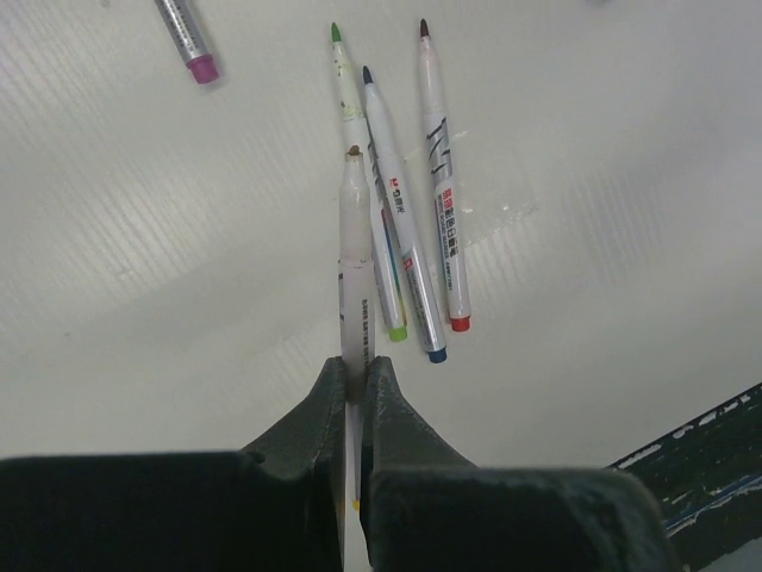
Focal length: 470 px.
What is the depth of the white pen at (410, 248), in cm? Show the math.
Physical span ≈ 13.6 cm
Endpoints: (366, 66), (438, 363)
Apparent span = √((438 − 366)² + (363 − 66)²) = 306 px
Depth = focal length × physical span / apparent span = 470 × 13.6 / 306 = 20.9 cm
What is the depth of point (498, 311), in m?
0.232
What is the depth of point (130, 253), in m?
0.191
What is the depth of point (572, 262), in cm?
23.2
